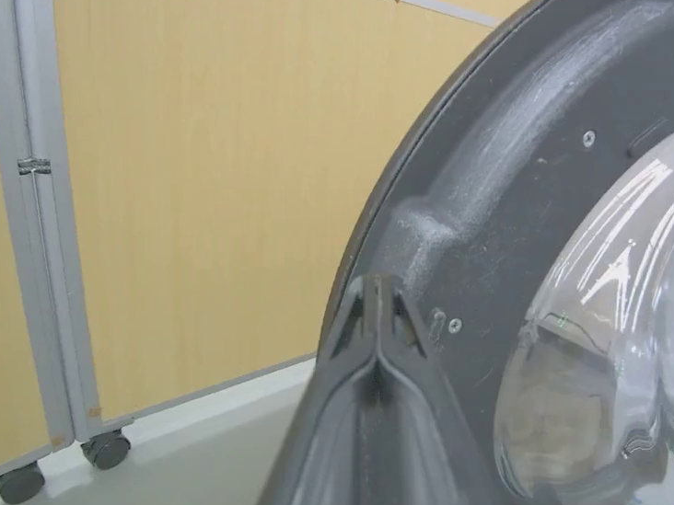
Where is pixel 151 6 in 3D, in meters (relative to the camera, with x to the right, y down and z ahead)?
(-0.220, -0.292, 0.559)

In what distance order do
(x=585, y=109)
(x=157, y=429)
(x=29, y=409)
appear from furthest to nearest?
(x=157, y=429)
(x=29, y=409)
(x=585, y=109)

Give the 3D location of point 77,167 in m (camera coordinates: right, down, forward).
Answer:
(-0.315, -0.103, 0.581)

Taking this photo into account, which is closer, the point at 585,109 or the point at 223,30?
the point at 585,109

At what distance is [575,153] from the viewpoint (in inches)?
7.48

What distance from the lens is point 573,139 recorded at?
187 millimetres

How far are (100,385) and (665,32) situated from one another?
787 mm

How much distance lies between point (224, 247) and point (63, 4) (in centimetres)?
36.9

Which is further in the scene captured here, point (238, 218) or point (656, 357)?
point (238, 218)

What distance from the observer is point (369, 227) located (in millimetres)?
190

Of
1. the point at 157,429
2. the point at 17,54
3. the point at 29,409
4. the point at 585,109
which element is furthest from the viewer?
the point at 157,429

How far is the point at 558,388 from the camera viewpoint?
21.8 cm

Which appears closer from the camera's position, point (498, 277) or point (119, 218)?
point (498, 277)

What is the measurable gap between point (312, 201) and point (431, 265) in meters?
0.643

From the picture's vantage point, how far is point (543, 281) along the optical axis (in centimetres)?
20.7

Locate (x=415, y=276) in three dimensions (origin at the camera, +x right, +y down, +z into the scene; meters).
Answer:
(0.032, 0.010, 0.180)

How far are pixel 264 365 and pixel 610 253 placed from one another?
774 mm

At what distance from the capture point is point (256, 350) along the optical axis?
864 millimetres

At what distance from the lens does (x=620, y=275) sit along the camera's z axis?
20.0 centimetres

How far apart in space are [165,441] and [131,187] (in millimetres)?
482

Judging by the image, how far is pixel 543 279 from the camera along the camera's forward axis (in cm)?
20.7

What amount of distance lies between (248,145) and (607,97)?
0.578 m

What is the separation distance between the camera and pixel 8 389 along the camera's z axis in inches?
24.54
